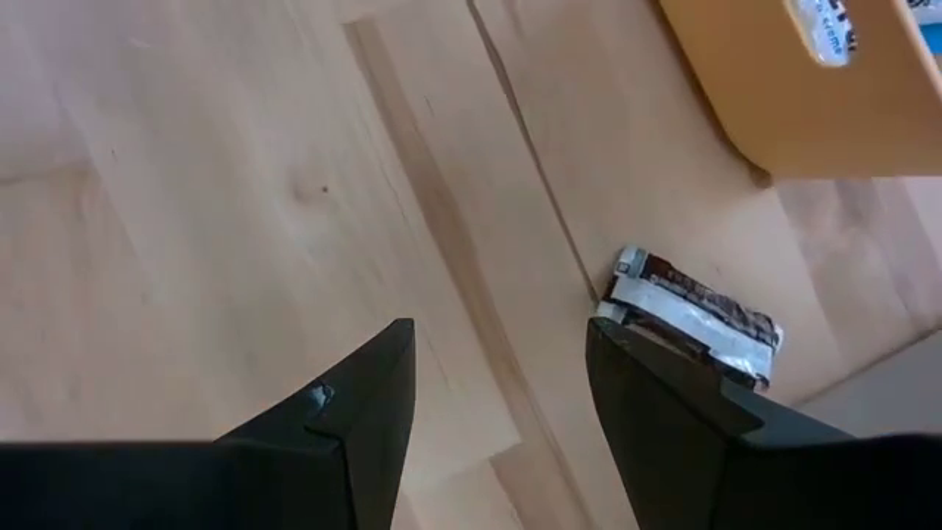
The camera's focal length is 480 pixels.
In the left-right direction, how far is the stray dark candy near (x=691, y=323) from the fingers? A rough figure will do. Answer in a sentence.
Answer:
The side-to-side move that centers the gripper on the stray dark candy near (x=691, y=323) is 0.07 metres right.
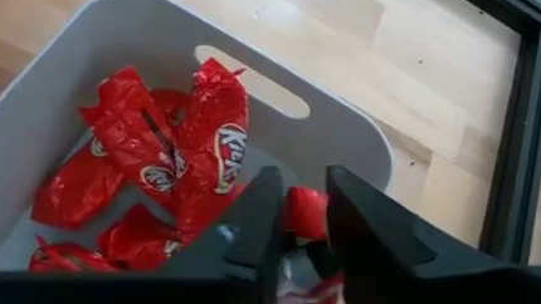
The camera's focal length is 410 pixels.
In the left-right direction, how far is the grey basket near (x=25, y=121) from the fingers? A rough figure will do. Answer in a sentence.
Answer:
The side-to-side move that centers the gripper on the grey basket near (x=25, y=121) is 0.10 metres left.
